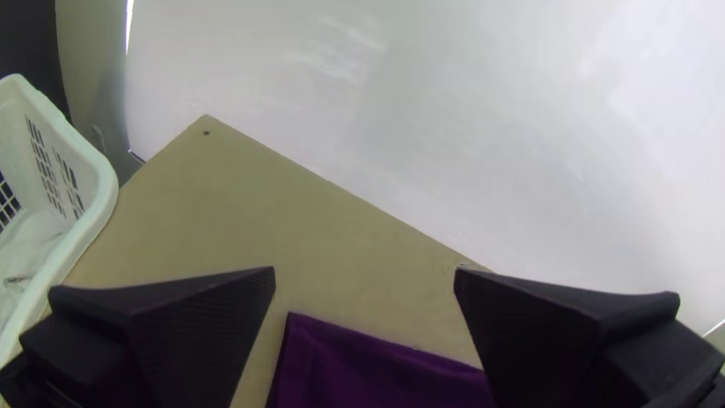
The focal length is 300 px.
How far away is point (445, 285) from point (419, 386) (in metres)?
0.112

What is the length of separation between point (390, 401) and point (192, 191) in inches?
9.81

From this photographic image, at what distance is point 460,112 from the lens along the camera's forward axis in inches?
13.75

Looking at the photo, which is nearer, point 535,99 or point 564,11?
point 564,11

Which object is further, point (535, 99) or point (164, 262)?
point (535, 99)

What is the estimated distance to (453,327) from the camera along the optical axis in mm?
272

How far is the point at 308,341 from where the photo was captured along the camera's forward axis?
0.694 feet

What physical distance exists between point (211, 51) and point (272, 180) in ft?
0.910

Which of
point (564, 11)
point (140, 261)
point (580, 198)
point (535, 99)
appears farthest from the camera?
point (580, 198)

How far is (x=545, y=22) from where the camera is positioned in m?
0.243

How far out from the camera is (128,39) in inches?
16.37

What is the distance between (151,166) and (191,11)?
29.2 cm

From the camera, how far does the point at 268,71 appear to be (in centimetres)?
38.9

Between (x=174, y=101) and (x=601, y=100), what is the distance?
68.9cm

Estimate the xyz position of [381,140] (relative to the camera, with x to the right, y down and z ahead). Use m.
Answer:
(0.026, -0.087, 0.411)

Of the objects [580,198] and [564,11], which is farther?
[580,198]

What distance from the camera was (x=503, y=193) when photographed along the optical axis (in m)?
0.402

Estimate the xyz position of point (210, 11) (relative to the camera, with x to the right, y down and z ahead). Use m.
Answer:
(-0.227, -0.286, 0.344)

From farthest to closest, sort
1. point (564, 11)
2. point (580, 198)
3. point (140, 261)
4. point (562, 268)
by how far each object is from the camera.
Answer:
1. point (562, 268)
2. point (580, 198)
3. point (564, 11)
4. point (140, 261)

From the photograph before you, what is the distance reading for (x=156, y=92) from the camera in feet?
1.572

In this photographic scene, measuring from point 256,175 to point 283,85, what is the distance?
17.8cm

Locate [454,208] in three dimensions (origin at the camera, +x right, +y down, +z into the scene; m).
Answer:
(0.139, 0.007, 0.444)

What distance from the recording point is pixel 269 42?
360 millimetres
